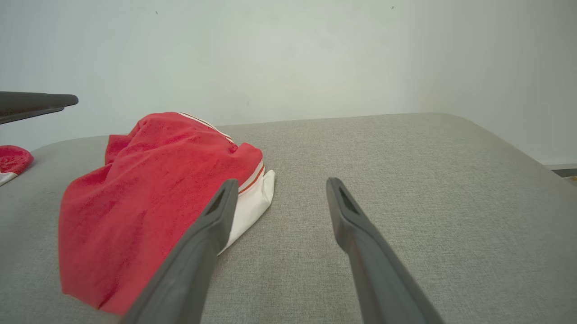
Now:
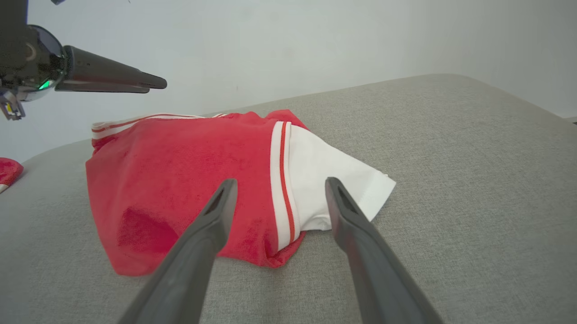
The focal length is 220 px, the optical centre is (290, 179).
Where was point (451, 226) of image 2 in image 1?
[437, 262]
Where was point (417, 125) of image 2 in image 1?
[414, 163]
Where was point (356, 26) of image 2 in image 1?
[366, 60]
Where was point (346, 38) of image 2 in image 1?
[356, 70]
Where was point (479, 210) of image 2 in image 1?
[463, 250]
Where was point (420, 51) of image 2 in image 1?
[424, 89]
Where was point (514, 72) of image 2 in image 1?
[511, 116]
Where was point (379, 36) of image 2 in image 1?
[387, 71]
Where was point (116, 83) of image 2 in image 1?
moved
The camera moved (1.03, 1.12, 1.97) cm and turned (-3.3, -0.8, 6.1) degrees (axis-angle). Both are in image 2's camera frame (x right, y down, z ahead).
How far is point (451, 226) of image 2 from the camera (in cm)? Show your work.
Match in image 1: (437, 262)
Lens distortion: small
Without the rotation = (437, 262) rotated by (3.3, 0.8, -6.1) degrees = (446, 233)
Shift in y = 233 - 226 = 7 px, too small to triangulate
Depth by eye ≈ 17.1 cm
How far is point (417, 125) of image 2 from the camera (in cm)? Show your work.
Match in image 1: (414, 163)
Lens distortion: small
Without the rotation = (414, 163) rotated by (3.3, 0.8, -6.1) degrees = (416, 137)
Shift in y = 137 - 125 = 12 px
Pixels from centre = 137 - 179 = -42 px
Depth = (focal length * move down - pixels from centre * move ahead) / shift = (220 * 1.12 - (-42) * 1.97) / 12 = (246.4 - (-82.74)) / 12 = 329.14 / 12 = 27.4 cm
